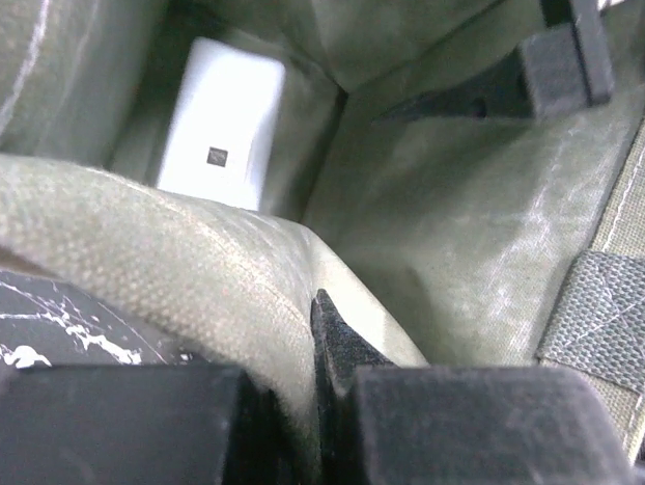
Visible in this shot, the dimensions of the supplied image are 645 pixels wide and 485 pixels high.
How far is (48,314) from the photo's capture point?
28.2cm

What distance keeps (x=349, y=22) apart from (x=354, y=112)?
0.249 feet

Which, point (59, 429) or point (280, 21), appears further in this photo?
point (280, 21)

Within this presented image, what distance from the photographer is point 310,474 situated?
6.7cm

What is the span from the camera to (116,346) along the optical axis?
11.46 inches

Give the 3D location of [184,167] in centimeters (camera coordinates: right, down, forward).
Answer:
(-11.0, -5.9, 32.2)

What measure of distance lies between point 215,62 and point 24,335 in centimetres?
25.3

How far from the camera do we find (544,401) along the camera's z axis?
0.032m

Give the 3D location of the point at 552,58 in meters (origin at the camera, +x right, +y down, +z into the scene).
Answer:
(0.056, -0.045, 0.100)

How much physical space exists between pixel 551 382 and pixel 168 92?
0.362 meters

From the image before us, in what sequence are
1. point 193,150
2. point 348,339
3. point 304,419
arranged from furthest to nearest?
point 193,150 > point 348,339 > point 304,419

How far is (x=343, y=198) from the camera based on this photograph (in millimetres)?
326

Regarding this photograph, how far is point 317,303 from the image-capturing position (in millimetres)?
125

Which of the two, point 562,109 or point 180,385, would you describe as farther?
point 562,109

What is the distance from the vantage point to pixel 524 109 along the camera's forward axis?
0.115m

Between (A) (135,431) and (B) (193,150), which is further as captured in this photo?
(B) (193,150)

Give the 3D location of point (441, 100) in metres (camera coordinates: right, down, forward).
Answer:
(0.047, -0.056, 0.160)

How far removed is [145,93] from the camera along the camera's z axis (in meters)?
0.329

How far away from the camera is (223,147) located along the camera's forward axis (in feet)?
1.091

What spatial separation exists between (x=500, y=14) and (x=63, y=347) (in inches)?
14.03

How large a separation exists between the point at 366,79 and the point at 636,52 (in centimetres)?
19.6

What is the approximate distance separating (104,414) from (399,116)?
183 mm

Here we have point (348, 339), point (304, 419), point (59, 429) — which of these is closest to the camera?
point (59, 429)
